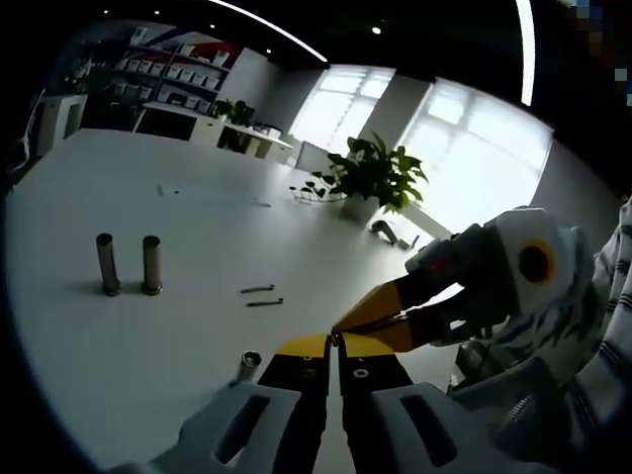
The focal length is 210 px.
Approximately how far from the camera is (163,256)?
236 millimetres

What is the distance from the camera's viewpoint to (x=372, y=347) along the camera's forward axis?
0.298 feet

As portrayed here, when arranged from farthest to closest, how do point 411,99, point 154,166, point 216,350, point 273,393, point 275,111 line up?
point 275,111
point 411,99
point 154,166
point 216,350
point 273,393

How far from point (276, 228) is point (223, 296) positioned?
0.245m

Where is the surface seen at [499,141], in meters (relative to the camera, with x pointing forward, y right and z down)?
(1.568, 2.020, -1.091)

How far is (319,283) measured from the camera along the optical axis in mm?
362

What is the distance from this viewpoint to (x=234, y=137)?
3.513 meters

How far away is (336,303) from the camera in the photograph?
33.3cm

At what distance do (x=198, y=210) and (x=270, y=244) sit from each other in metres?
0.160

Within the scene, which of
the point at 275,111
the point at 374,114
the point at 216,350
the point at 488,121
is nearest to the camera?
the point at 216,350

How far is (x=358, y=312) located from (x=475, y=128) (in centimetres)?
277.2

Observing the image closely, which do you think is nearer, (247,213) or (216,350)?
(216,350)

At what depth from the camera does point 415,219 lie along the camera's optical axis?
229.5cm

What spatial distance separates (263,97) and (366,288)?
5.703 meters

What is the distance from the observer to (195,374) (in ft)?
0.461

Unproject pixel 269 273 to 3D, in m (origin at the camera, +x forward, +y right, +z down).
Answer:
(0.324, -0.072, 0.056)

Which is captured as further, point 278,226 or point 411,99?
point 411,99

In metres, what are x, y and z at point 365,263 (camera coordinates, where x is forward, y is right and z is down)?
(0.529, 0.125, 0.066)

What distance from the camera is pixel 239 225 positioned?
401 mm

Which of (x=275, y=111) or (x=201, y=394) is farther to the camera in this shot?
(x=275, y=111)

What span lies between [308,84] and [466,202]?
390.2 cm

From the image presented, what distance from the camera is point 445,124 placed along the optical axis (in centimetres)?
201.1

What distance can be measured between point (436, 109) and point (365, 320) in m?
2.975
